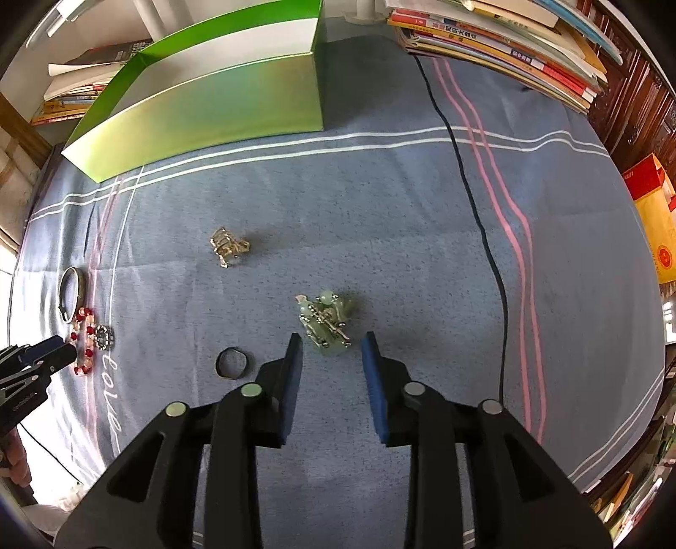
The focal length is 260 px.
[request] how far away is point (282, 221) from point (246, 310)
I need it in centimeters. Return JSON.
[reply] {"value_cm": 6.1}
[request] What is the range offset of point (121, 180) behind point (513, 294) in centimeters? Return JSON.
[reply] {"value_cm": 5.4}
[request] Which object lies further away from the lens, point (246, 310) or point (450, 414)? Return JSON.
[reply] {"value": "point (246, 310)"}
[request] between point (336, 327) and point (282, 221) which is further from camera
Return JSON.
[reply] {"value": "point (282, 221)"}
